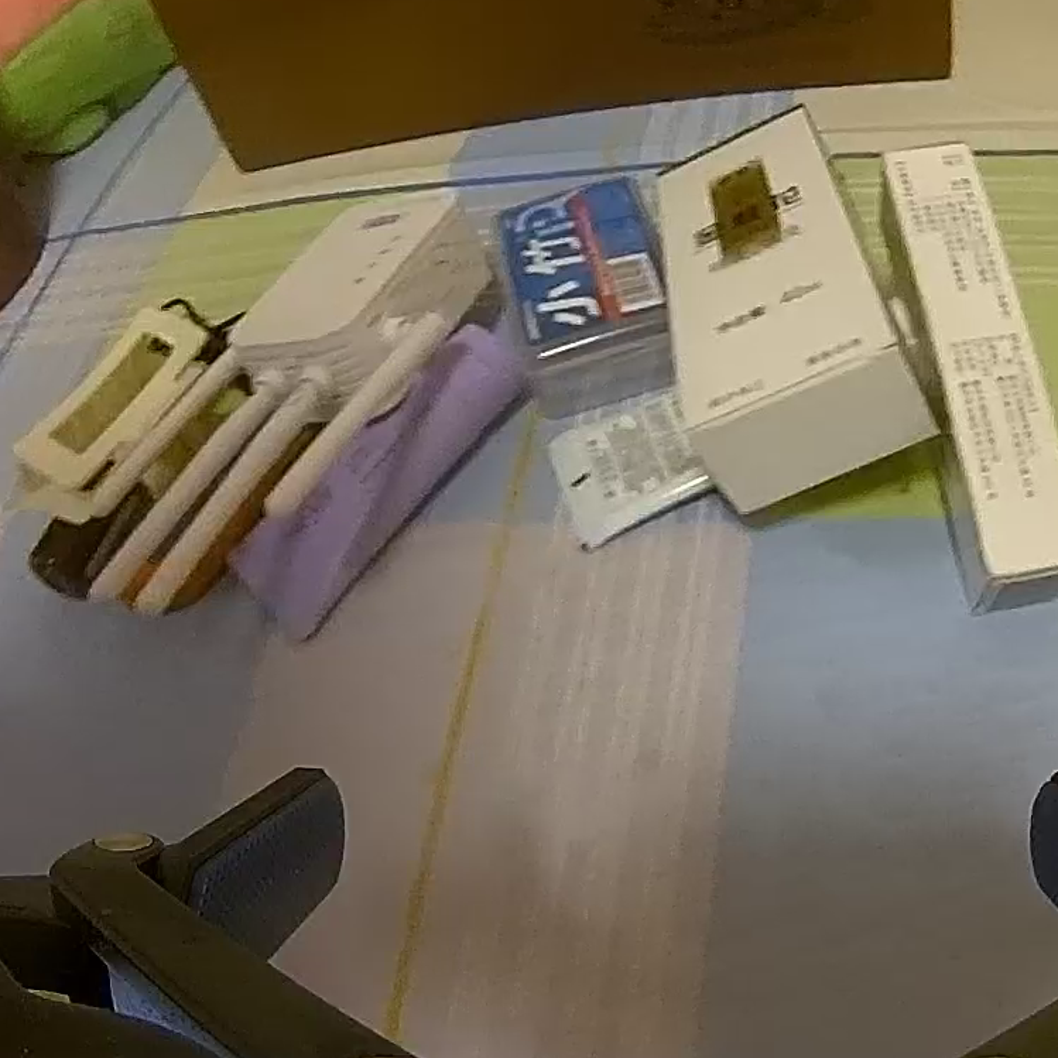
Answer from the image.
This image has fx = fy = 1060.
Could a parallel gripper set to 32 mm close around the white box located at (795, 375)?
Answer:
no
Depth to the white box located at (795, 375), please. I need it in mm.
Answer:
256 mm
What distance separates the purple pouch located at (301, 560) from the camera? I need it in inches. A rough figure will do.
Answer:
12 in
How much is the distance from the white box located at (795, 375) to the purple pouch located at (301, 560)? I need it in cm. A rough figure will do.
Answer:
16 cm
